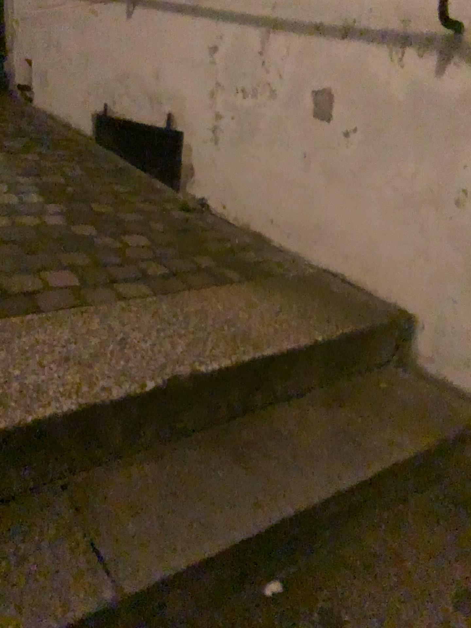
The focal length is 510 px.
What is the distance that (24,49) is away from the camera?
331 cm

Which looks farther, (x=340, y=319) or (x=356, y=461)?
(x=340, y=319)

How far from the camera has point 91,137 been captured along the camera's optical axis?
2.85 m

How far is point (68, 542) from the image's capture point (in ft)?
2.81

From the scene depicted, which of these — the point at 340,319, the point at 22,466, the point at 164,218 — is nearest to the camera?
the point at 22,466

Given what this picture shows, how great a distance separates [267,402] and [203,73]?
1.41 meters

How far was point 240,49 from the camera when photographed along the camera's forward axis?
6.08 ft

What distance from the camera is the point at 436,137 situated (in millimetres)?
1347

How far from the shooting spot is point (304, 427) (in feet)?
4.07

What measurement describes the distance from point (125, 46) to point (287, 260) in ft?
4.71

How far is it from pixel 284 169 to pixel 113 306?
0.85 meters

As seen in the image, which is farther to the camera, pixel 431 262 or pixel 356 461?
pixel 431 262

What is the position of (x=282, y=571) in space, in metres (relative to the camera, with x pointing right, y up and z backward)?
(0.10, -0.54, -1.04)

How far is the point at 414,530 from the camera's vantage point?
3.90 feet

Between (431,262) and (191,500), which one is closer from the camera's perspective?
(191,500)

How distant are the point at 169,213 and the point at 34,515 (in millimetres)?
1333

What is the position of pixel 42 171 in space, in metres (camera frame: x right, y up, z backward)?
(-0.82, 0.57, -2.17)

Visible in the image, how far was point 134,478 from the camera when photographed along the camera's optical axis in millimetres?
1010

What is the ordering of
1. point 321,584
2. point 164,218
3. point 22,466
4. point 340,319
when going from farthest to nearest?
point 164,218 > point 340,319 > point 321,584 > point 22,466

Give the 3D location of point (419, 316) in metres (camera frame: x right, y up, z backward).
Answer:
(0.54, -0.03, -1.49)

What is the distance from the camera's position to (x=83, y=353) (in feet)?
3.56

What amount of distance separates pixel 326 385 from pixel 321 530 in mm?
400

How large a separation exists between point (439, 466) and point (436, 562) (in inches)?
10.1
